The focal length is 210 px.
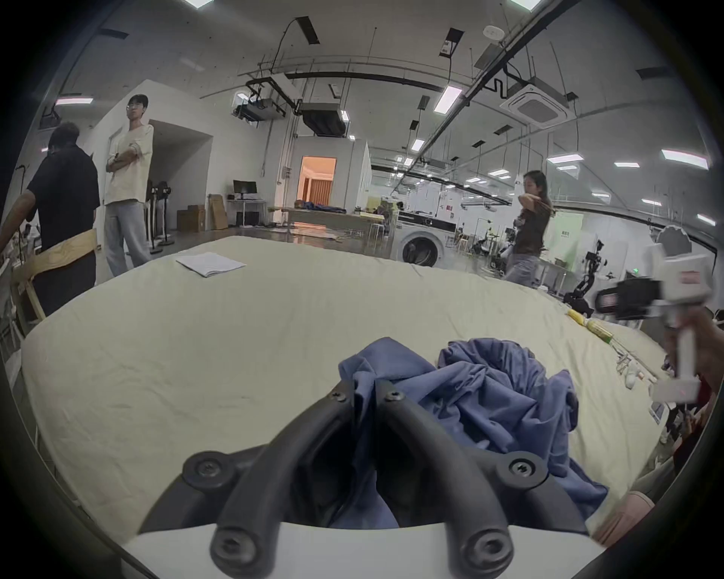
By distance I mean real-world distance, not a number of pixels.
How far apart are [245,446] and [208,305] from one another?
311 mm

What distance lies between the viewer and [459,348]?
34.3 centimetres

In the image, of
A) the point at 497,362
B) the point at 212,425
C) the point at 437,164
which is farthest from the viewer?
the point at 437,164

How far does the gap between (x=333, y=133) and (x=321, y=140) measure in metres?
0.495

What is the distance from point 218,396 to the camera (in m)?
0.195

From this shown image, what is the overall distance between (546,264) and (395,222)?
4.286 metres

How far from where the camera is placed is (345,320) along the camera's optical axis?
16.71 inches

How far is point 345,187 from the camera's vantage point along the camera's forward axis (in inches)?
245.20

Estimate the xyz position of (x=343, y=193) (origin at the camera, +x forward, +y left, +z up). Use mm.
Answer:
(6292, 609, 3031)

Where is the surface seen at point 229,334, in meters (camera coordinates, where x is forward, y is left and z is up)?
(0.301, 0.218, -0.074)

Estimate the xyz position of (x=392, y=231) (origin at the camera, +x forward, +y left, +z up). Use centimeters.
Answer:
(198.3, -28.7, 56.3)

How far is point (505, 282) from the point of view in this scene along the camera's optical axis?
1.053 m

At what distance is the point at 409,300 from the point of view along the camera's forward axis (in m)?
0.580

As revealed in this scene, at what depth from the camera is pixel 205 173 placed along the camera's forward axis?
361.5cm

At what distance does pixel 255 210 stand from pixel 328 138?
324.1cm

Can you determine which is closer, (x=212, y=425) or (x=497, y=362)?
(x=212, y=425)

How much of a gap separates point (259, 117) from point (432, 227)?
6.200 m

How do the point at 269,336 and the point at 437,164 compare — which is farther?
the point at 437,164

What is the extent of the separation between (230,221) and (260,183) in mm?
1579

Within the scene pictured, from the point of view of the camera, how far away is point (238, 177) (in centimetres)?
471.4

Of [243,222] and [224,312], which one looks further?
[243,222]

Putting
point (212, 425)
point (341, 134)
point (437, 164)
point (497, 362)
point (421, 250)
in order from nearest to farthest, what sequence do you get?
point (212, 425), point (497, 362), point (421, 250), point (341, 134), point (437, 164)

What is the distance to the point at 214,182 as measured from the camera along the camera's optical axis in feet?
12.920
